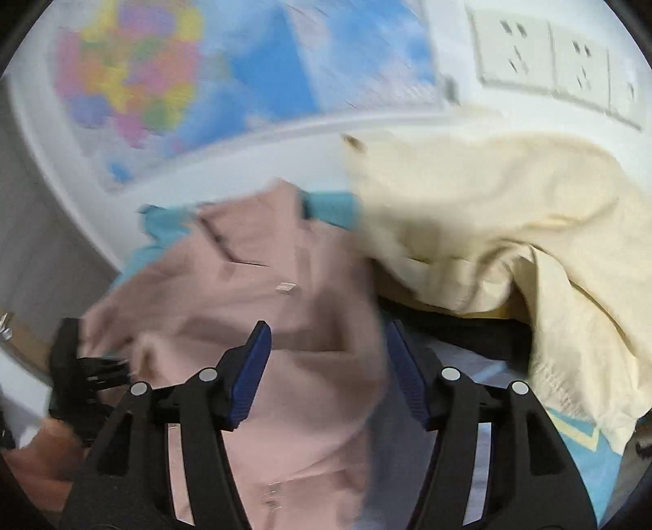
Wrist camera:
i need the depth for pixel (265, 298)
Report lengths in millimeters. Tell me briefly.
The photo places pixel (265, 298) at a depth of 247 mm.

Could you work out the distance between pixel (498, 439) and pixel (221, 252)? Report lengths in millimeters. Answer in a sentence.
A string stretched from pixel (498, 439) to pixel (221, 252) would measure 341 mm.

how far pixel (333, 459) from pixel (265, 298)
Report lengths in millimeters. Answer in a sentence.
A straight line from pixel (333, 459) to pixel (265, 298) would be 164 mm long.

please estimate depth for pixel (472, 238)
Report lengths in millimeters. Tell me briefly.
In camera coordinates, pixel (472, 238) has a depth of 131 mm.

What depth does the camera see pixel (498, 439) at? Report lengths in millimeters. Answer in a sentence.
Seen from the camera, pixel (498, 439) lies at a depth of 50 mm.

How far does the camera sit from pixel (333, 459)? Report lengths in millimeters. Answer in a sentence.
Relative to the camera, pixel (333, 459) sits at a depth of 139 mm.

